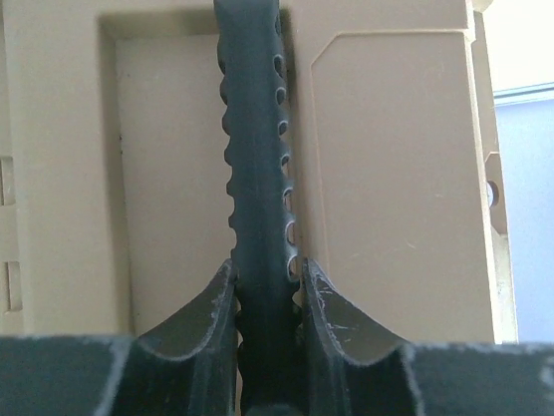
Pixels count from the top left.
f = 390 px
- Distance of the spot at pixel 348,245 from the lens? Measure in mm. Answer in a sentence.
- Relative to the camera, the spot at pixel 348,245 sits at a depth of 153 millimeters.
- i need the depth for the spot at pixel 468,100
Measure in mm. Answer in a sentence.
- From the look of it, the spot at pixel 468,100 is 157 millimeters from the camera.
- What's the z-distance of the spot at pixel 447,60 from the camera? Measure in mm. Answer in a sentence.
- The z-distance from the camera to the spot at pixel 447,60 is 157 millimeters.
